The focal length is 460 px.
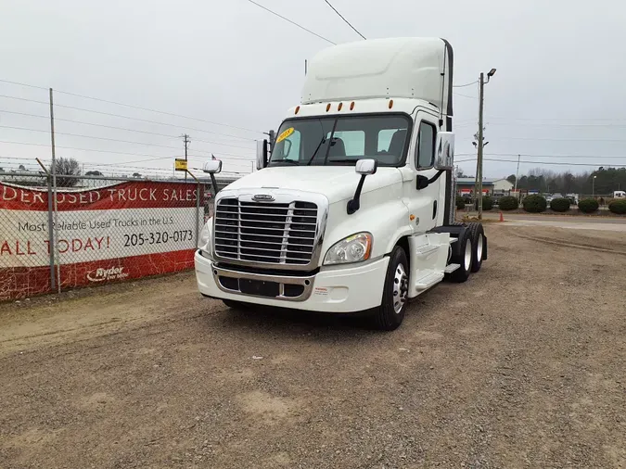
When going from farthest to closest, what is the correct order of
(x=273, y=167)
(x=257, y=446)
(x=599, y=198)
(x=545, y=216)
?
(x=599, y=198)
(x=545, y=216)
(x=273, y=167)
(x=257, y=446)

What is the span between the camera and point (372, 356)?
4629 mm

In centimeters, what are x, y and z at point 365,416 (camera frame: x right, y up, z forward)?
(39, -134, 341)

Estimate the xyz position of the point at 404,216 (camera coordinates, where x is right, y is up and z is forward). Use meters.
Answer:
(1.12, 0.22, 5.67)

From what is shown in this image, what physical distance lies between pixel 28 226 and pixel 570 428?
7131 millimetres

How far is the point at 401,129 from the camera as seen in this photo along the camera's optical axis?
6074 millimetres

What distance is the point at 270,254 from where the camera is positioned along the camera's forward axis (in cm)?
495

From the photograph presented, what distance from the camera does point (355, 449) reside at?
2979 mm

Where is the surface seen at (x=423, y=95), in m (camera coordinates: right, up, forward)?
(1.65, 2.08, 6.94)

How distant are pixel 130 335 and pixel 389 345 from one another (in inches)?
114

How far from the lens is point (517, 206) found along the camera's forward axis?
45094 millimetres

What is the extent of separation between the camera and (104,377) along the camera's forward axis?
4082 millimetres

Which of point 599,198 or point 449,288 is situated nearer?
point 449,288

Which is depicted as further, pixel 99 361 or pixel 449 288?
pixel 449 288

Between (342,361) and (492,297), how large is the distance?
3.80m

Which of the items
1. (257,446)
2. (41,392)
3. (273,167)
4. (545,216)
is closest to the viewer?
(257,446)

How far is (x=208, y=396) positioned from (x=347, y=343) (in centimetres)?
178

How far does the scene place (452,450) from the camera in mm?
2982

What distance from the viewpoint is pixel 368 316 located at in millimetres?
5145

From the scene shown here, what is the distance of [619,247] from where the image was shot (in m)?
14.3

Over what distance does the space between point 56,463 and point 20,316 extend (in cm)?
400

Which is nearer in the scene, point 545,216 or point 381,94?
point 381,94

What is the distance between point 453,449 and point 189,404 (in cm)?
194
